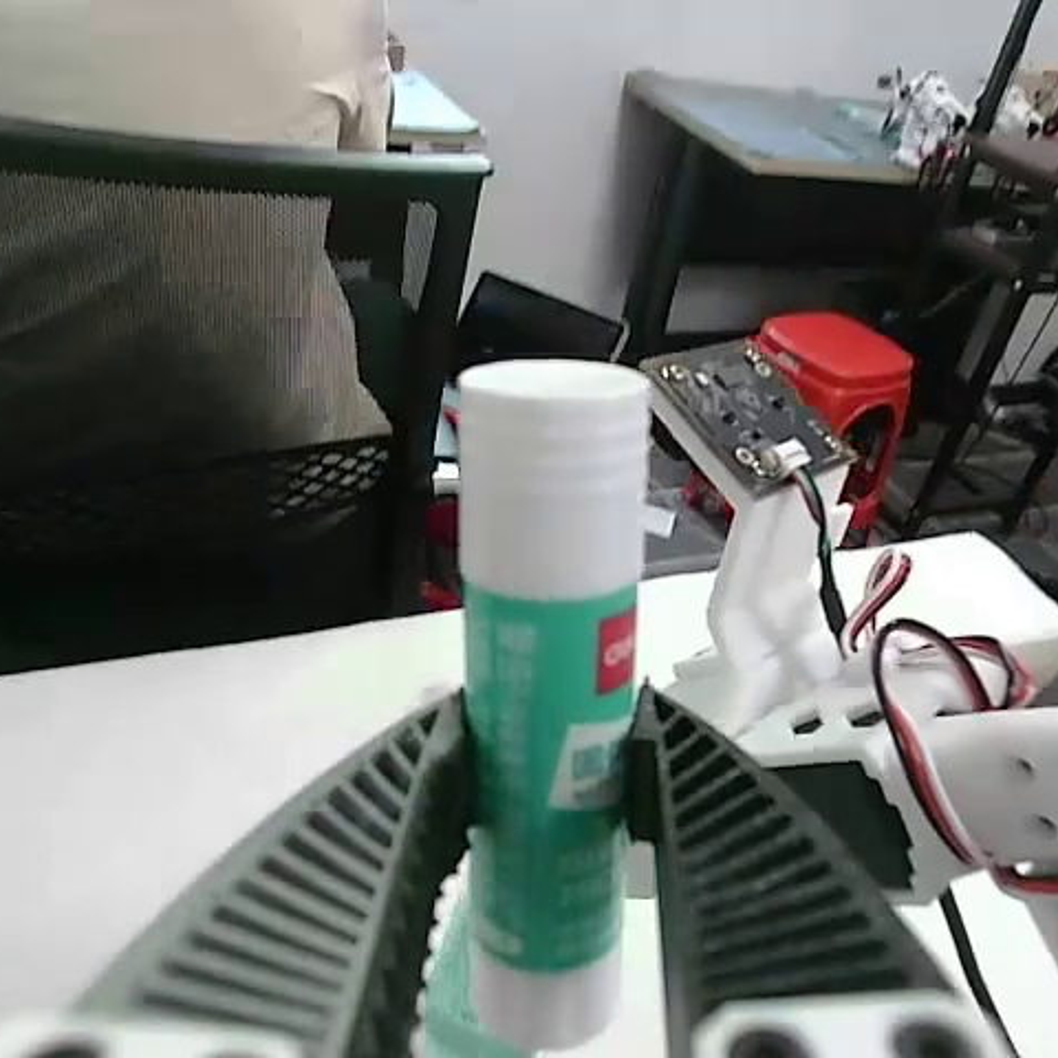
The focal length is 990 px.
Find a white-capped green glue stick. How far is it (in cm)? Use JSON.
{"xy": [549, 664], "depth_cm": 11.6}
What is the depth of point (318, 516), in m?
0.855
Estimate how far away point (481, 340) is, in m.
1.530
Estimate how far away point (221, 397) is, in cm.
76.0
